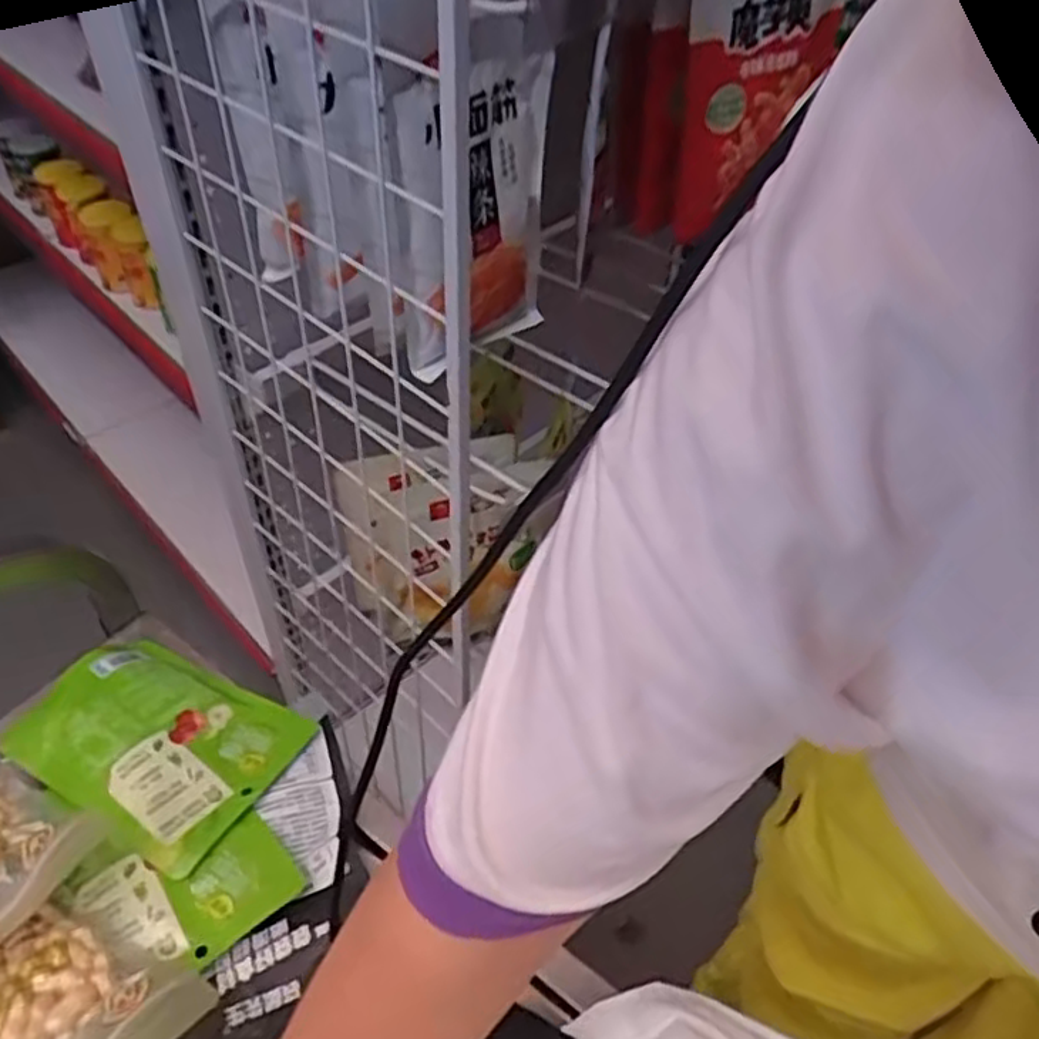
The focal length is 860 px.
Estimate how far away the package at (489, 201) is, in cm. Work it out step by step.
Endpoints: (419, 80), (434, 381)
Real size ≈ 19.0 cm
Apparent size = √((434 - 419)² + (381 - 80)²) = 301 px
Distance from the camera = focal length × real size / apparent size = 860 × 19.0 / 301 = 54.3 cm
